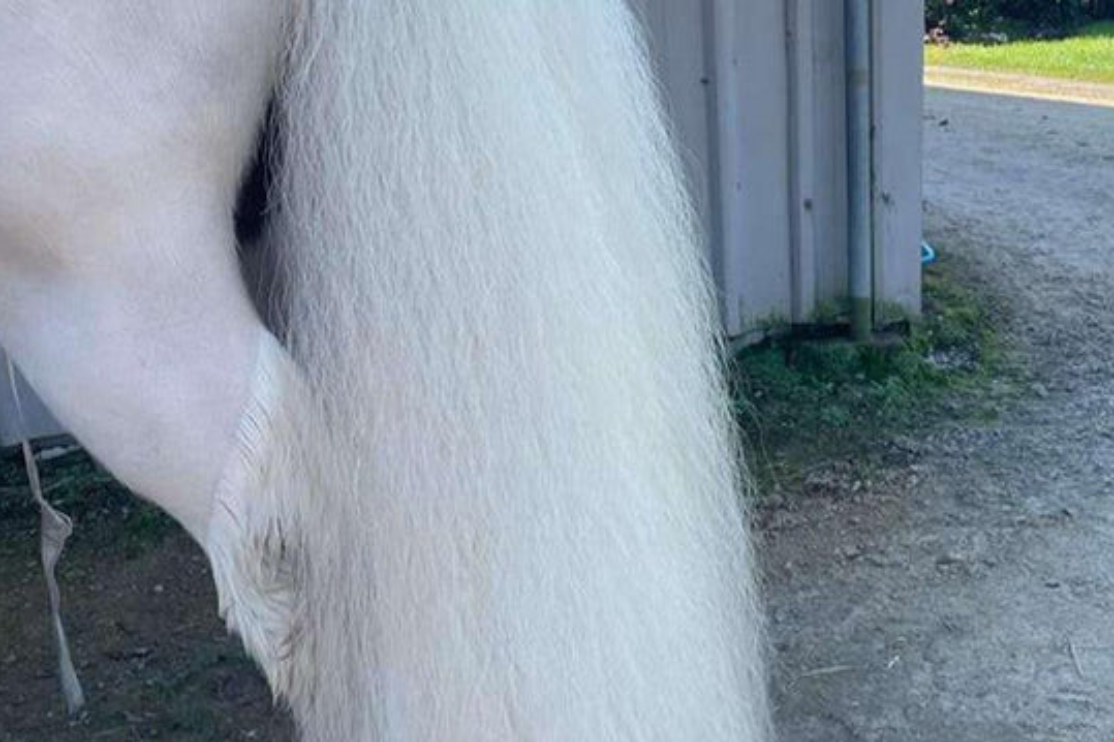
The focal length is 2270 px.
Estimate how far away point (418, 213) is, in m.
2.111
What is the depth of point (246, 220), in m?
2.254
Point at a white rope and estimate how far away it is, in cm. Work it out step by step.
Pixel: (48, 561)
Endpoints: (11, 362), (77, 714)
Size in the image = sqrt((77 - 11)**2 + (714 - 362)**2) = 358 px
True size ~ 38.0 cm
Distance from the camera = focal length * true size / size in the image = 2270 * 38.0 / 358 = 240.9 cm
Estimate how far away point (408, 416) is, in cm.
214.9
